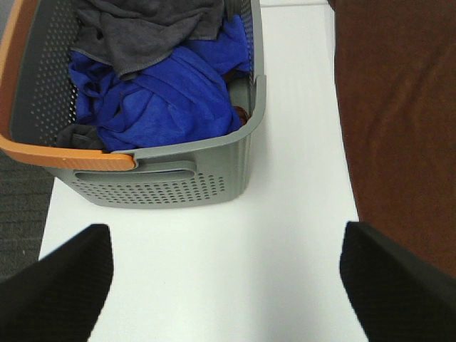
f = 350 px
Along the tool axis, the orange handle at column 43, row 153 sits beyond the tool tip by 18.5 centimetres.
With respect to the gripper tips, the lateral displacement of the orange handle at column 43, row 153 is 15.4 centimetres left.
